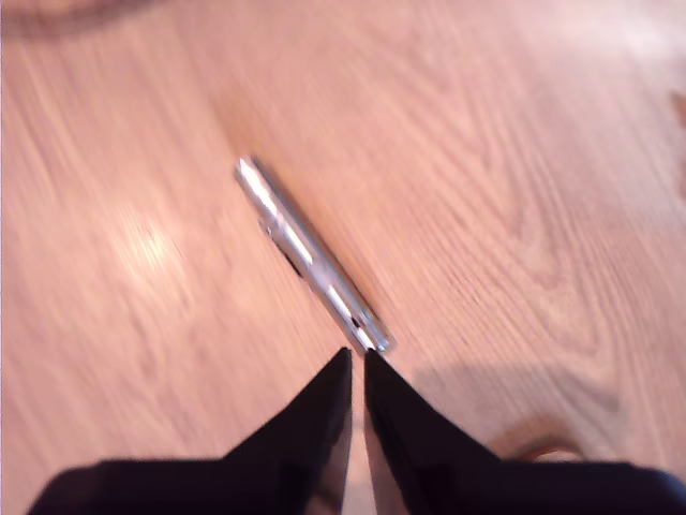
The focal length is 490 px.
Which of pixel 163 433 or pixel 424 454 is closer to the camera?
pixel 424 454

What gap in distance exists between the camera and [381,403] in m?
0.097

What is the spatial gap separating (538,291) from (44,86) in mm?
263

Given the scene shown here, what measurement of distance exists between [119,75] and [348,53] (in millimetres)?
115

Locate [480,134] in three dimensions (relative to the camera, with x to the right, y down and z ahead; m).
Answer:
(0.067, -0.063, 0.251)

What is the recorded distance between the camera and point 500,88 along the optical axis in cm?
25.5

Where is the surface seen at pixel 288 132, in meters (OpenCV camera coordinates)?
(-0.030, -0.063, 0.245)

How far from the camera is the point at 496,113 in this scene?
0.829ft

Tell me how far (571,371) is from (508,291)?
4.9 centimetres

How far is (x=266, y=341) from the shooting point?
0.755ft

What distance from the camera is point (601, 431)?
23.6 centimetres

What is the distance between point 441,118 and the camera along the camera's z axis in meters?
0.250

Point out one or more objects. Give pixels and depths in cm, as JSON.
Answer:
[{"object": "pointer", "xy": [312, 258], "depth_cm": 22.3}]

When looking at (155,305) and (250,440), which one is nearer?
(250,440)

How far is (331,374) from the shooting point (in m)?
0.111

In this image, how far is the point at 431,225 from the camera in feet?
0.796

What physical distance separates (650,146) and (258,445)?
26.1 cm

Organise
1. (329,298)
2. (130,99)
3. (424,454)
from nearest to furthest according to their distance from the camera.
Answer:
(424,454), (329,298), (130,99)
